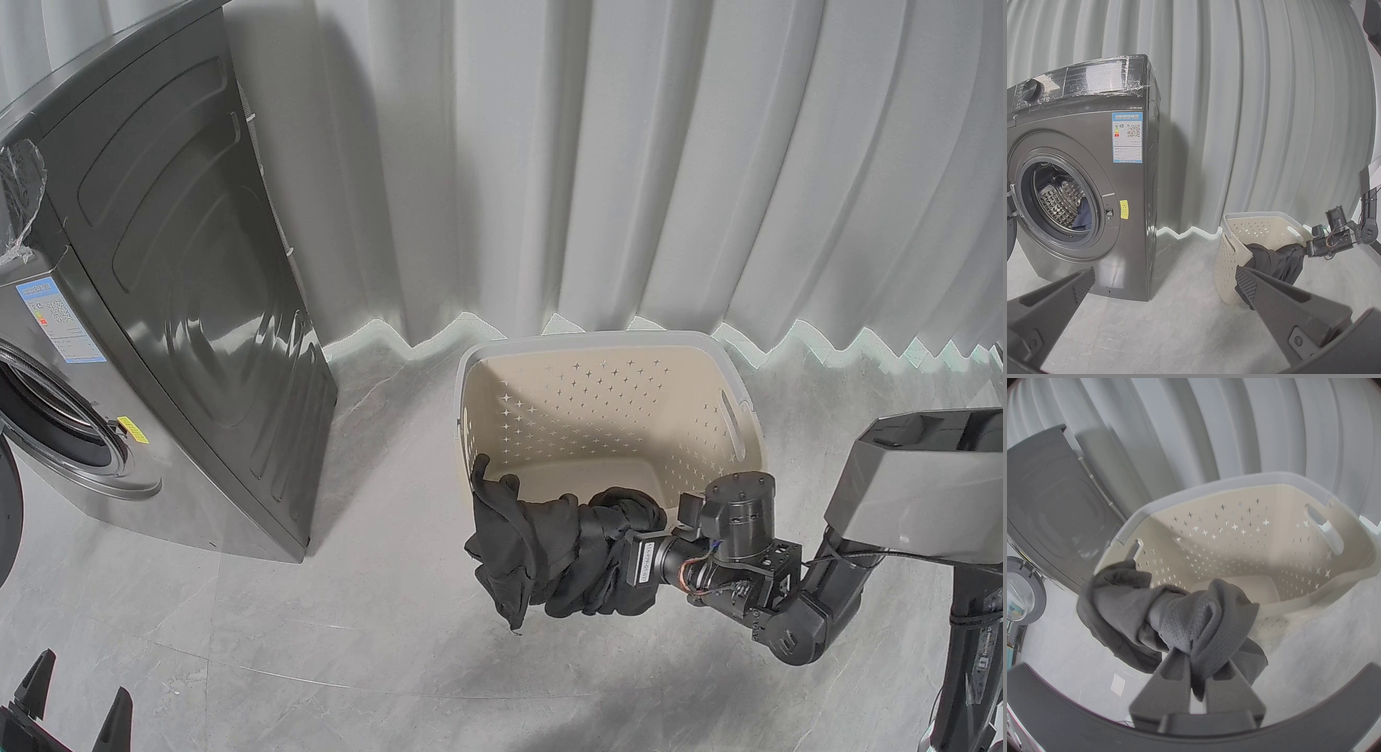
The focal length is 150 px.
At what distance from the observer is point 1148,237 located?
42.0 cm

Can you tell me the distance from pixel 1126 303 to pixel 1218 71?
126.0cm

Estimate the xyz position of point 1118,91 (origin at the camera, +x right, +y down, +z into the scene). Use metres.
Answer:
(-0.141, -0.194, 0.243)

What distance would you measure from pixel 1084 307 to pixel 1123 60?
86.3cm

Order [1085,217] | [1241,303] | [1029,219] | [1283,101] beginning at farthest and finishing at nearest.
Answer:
[1283,101] > [1241,303] > [1085,217] > [1029,219]

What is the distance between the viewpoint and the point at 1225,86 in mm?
761

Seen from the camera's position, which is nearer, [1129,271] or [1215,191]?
[1129,271]

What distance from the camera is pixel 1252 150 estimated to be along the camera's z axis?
2.967 feet

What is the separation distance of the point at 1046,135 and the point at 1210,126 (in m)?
0.804

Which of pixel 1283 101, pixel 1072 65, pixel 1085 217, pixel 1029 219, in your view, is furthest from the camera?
pixel 1283 101

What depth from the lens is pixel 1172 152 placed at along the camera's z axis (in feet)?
2.840

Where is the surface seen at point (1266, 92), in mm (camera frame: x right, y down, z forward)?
(449, -551, 790)

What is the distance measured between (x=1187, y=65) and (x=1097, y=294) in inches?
47.52

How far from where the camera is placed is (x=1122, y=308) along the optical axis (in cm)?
47.3

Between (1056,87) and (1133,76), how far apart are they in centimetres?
18.7

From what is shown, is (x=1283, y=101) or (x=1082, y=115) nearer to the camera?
(x=1082, y=115)

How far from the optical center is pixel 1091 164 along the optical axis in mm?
302

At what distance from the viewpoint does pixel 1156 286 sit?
2.049ft

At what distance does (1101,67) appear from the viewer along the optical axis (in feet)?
0.740

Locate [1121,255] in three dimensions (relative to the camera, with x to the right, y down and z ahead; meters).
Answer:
(-0.218, 0.215, 0.403)

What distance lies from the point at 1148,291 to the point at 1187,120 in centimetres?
82.3

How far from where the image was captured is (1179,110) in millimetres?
781

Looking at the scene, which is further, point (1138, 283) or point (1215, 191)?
point (1215, 191)
